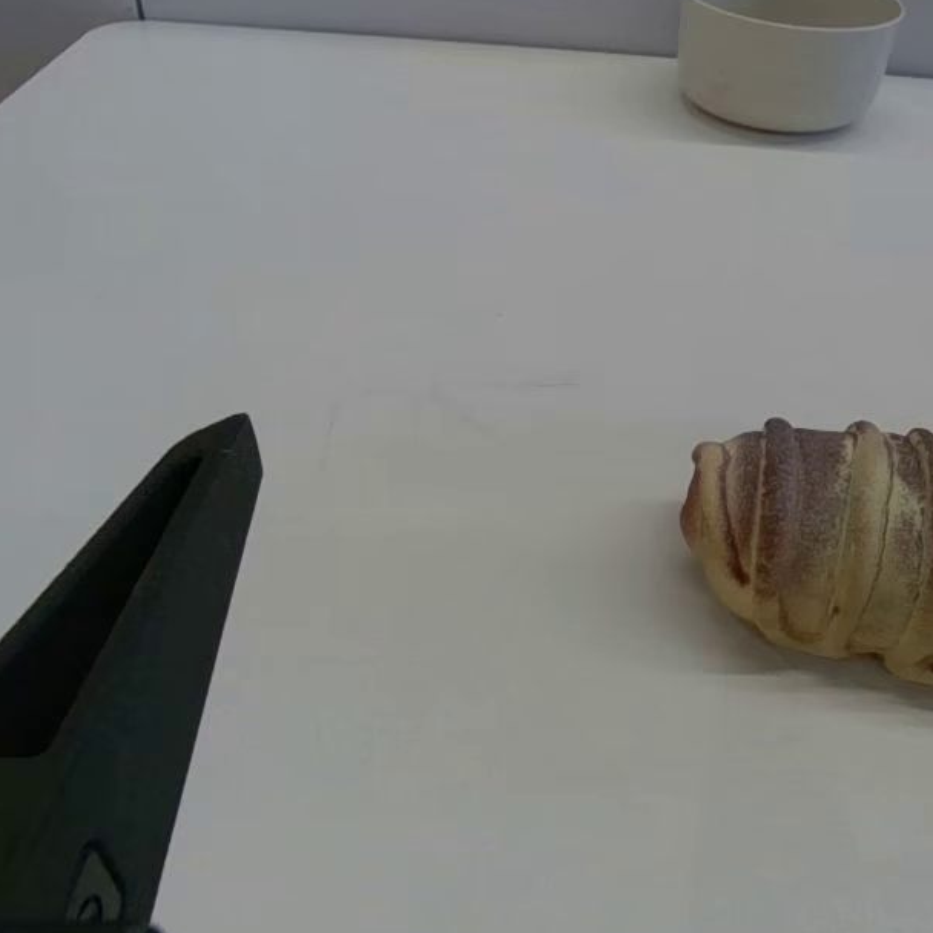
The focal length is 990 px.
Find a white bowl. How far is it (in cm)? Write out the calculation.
Location: (783, 28)
Edges: (679, 40), (887, 56)
Size in the image = √((887 - 679)² + (56 - 40)²) = 209 px
True size ≈ 10.1 cm
Distance = focal length × true size / size in the image = 990 × 10.1 / 209 = 47.8 cm
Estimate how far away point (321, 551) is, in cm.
26.8
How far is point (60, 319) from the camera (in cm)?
34.2
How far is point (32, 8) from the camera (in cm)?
57.0
